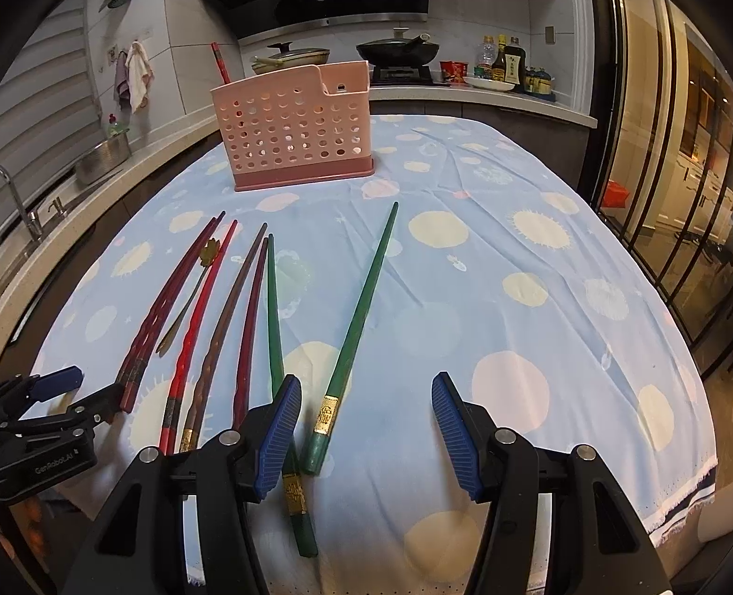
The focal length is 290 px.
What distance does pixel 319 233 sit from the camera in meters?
0.243

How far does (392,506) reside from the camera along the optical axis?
100mm

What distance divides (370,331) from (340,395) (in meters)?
0.043

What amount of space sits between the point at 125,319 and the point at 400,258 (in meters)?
0.242

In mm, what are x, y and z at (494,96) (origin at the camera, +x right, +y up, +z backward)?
(395, 630, -679)

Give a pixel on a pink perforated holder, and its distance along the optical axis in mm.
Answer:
(294,130), 283 mm

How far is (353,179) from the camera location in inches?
12.47

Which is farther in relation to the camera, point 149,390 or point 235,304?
point 235,304

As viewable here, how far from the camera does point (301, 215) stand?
268 mm

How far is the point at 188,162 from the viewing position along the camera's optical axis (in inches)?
25.74

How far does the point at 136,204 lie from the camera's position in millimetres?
489

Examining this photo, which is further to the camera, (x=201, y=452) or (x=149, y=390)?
(x=149, y=390)

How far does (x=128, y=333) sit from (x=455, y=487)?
0.255 m

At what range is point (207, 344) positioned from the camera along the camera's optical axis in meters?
0.167

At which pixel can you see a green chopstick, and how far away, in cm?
(319, 438), 12.1 cm

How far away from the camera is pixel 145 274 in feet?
0.764

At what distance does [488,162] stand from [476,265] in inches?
9.71

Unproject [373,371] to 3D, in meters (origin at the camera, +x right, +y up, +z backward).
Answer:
(0.004, -0.039, -0.148)

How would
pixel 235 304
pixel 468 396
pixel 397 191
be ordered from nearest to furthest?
pixel 468 396 → pixel 235 304 → pixel 397 191
